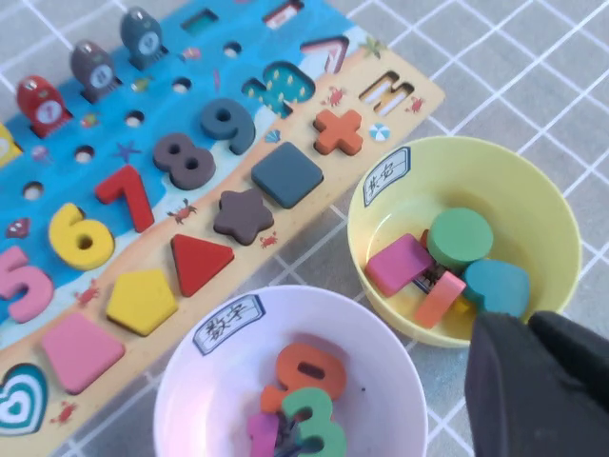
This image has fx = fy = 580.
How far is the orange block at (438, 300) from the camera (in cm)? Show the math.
True span ≈ 1.3 cm
Edges: (428, 293), (448, 308)
Apparent span = sqrt((448 - 428)^2 + (308 - 293)^2) = 25 px
Depth = focal length * true span / apparent span = 580 * 1.3 / 25 = 30.2 cm
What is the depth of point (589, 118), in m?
0.403
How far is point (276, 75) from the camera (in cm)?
40.2
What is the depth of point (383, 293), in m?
0.327
